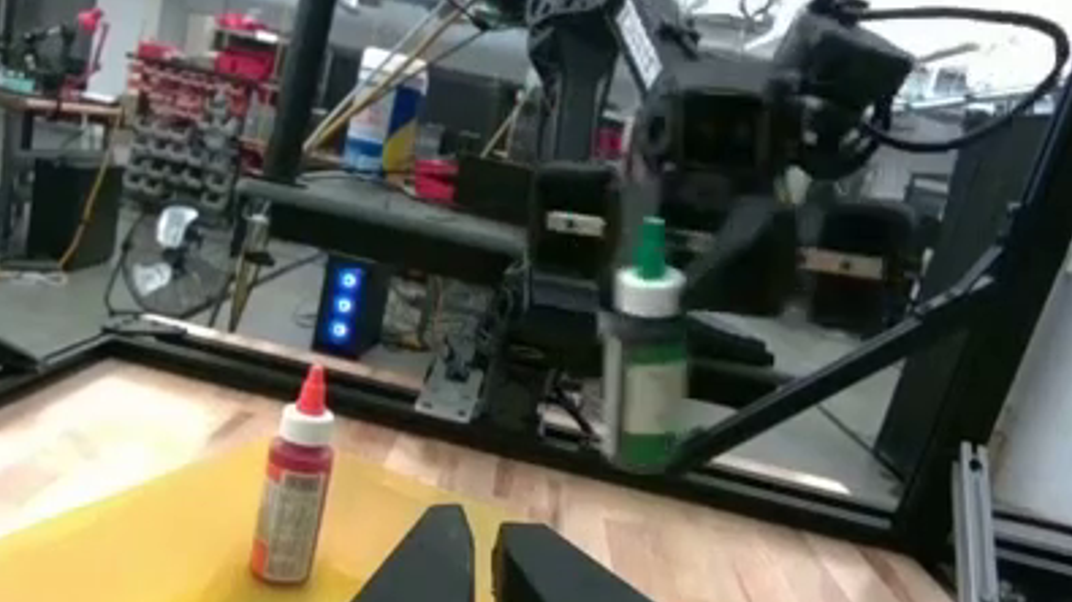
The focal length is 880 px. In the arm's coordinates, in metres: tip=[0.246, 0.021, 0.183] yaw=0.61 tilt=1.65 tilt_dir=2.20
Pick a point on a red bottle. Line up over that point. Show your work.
Red bottle: pixel (299, 459)
Going straight down, the gripper lands: below the image
Offset right in the image ≈ -0.047 m
Offset up in the image ≈ 0.341 m
Image right, in the arm's axes = (cos(yaw), sin(yaw)) = (cos(0.61), sin(0.61)) = (0.820, 0.573)
Image up, in the arm's axes = (-sin(yaw), cos(yaw)) = (-0.573, 0.820)
Move = offset right × image right + offset up × image up = -0.047 × (0.820, 0.573) + 0.341 × (-0.573, 0.820) = (-0.234, 0.253) m
Target = tip + move = (0.246, 0.021) + (-0.234, 0.253) = (0.012, 0.274) m
Distance to move = √((-0.234)² + 0.253²) = 0.345 m
Lined up before the move (within 0.02 m)? 0.345 ≥ 0.02, so no
